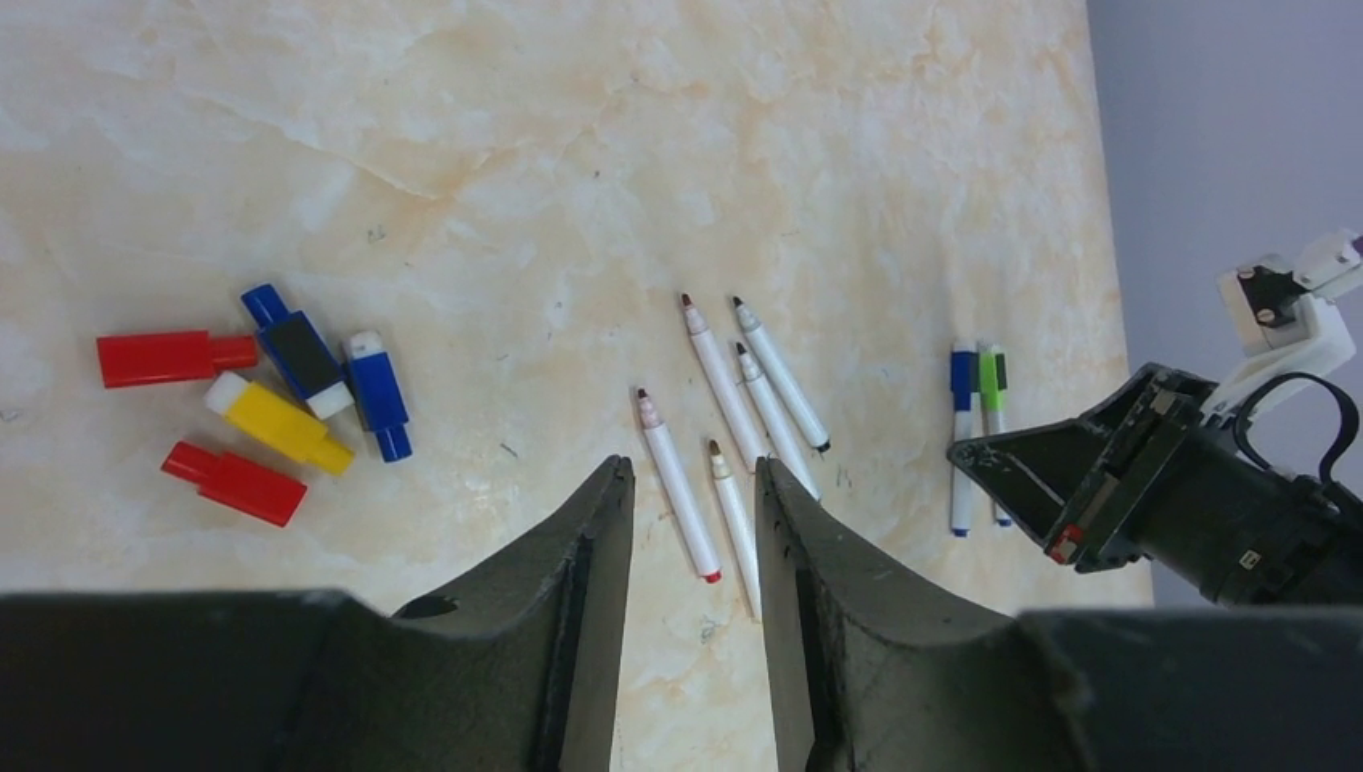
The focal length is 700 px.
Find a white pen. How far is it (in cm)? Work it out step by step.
Pixel: (654, 430)
Edges: (639, 390), (714, 582)
Size in pixels = sqrt((714 - 639)^2 + (582 - 390)^2) = 206 px
Real size: about 8.7 cm
Distance = focal length * real size / size in pixels = 700 * 8.7 / 206 = 29.6 cm
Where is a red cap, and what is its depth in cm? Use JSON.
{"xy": [158, 357], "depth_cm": 17.6}
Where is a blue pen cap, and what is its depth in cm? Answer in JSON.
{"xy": [262, 301], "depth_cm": 19.3}
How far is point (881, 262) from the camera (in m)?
0.373
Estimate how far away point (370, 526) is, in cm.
21.6
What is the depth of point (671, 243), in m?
0.289
